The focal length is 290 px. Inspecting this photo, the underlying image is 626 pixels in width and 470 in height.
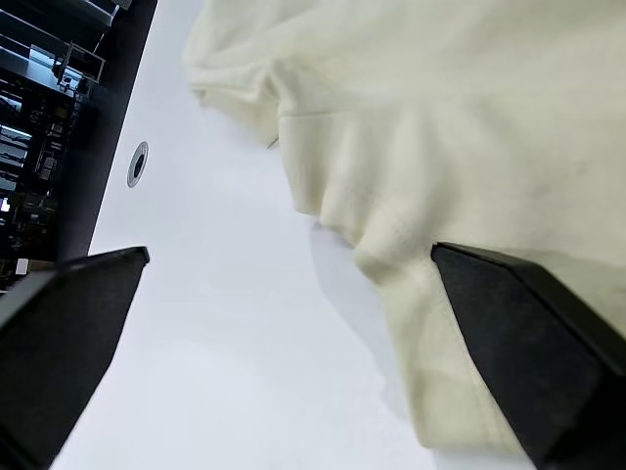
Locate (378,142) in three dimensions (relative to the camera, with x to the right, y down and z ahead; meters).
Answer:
(0.026, -0.042, 0.116)

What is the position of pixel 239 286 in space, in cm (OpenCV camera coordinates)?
(-4.6, 2.3, 18.3)

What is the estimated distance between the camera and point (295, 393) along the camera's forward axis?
0.14 meters

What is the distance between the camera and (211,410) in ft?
0.56

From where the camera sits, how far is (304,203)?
0.13 meters

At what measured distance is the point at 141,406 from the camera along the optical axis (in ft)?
0.75

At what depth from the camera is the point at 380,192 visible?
0.11 m

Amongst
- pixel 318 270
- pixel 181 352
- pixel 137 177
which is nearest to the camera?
pixel 318 270

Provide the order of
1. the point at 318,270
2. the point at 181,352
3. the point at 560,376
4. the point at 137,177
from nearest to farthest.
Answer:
the point at 560,376 < the point at 318,270 < the point at 181,352 < the point at 137,177

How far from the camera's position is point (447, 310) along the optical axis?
0.09 meters

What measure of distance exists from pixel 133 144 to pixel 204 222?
283 millimetres

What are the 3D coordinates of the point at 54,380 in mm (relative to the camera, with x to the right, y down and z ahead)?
(-53, 27, 60)

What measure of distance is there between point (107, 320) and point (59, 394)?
2.1 cm

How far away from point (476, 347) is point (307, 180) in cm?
8.7

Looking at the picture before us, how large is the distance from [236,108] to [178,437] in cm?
21.2

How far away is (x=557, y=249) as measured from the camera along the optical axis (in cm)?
8.0

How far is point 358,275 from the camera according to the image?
0.12 meters

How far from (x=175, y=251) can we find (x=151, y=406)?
0.394ft

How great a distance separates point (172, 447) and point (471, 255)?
21.3cm

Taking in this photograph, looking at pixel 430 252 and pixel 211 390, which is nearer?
pixel 430 252

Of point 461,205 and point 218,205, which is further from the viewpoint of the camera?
point 218,205

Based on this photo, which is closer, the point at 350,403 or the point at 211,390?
the point at 350,403

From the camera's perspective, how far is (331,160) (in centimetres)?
12.4
